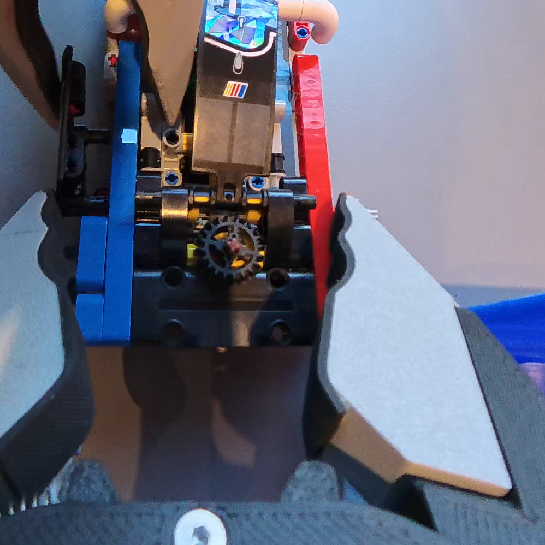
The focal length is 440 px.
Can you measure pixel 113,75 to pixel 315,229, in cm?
Close to 9.4 cm.

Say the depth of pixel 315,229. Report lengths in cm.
Looks like 14.4 cm.

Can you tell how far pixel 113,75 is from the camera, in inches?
Looks like 5.9 in.

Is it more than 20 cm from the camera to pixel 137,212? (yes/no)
No

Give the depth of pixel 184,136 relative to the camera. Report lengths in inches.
Around 5.4 in.

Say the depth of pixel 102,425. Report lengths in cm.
16.0 cm from the camera.

